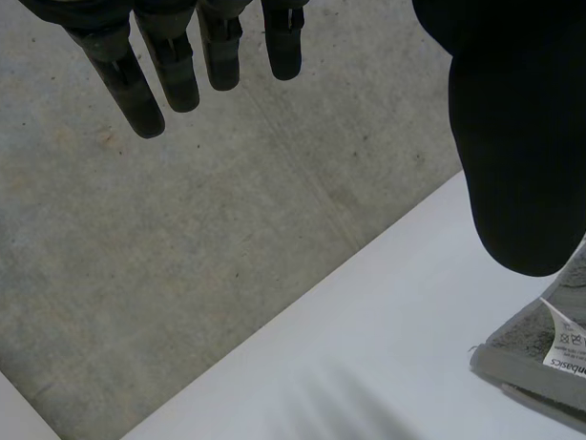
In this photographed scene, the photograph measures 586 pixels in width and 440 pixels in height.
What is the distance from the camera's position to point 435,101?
2.483ft

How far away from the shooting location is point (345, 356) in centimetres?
40.7

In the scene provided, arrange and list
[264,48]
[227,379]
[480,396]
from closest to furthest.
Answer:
[480,396]
[227,379]
[264,48]

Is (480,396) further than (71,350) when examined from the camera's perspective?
No

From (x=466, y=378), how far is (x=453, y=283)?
14.0cm

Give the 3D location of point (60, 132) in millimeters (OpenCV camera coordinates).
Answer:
(-360, -136, 580)

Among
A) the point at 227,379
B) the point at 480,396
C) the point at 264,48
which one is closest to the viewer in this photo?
the point at 480,396

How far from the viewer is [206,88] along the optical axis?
0.637 m

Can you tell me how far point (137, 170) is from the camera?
0.609 m

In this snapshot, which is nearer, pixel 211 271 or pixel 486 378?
pixel 486 378

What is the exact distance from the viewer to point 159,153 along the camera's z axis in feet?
2.028

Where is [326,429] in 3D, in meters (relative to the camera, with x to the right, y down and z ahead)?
(0.029, 0.182, 0.321)

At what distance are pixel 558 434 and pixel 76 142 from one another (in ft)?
2.174

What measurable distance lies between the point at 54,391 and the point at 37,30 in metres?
0.557

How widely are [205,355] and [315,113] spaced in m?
0.470

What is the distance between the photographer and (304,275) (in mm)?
681

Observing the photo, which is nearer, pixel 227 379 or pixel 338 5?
pixel 227 379

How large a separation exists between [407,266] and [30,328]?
22.33 inches

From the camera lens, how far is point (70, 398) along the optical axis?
0.579 metres

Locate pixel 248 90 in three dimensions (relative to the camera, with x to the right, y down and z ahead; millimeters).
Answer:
(-78, -228, 659)

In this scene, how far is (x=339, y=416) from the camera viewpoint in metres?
0.327

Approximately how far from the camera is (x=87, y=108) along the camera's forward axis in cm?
59.0

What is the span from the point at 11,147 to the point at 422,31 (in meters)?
0.759
